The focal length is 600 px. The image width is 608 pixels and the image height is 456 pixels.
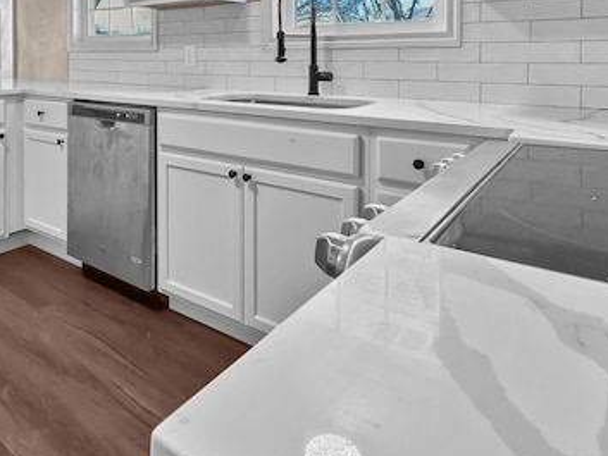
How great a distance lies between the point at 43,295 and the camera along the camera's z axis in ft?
8.96

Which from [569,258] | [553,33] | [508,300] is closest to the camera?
[508,300]

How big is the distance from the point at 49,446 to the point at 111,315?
0.93 m

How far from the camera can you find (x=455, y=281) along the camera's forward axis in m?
0.53

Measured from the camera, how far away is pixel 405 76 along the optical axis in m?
2.57

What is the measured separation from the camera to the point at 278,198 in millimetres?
2156

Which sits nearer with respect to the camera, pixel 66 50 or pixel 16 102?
pixel 16 102

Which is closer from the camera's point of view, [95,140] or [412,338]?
[412,338]

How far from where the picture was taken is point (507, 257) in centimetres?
61

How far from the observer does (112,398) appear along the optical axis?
1.95 m

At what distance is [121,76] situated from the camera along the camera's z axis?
141 inches

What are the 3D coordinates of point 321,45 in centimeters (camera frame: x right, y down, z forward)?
(7, -85, 276)

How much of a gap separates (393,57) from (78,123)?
1.52 metres

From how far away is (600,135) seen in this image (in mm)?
1543

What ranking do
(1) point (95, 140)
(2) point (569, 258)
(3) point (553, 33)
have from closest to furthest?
(2) point (569, 258), (3) point (553, 33), (1) point (95, 140)

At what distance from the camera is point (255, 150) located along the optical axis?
2.17 meters

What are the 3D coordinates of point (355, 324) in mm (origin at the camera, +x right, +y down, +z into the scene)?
(34, 67, 439)

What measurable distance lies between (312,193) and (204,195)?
53cm

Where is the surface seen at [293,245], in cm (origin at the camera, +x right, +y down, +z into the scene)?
(-4, 6, 216)

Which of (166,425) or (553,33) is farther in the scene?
(553,33)

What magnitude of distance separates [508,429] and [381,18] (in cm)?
260

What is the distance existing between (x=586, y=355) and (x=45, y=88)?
3.31m

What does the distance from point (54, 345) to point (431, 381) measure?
2.19 m
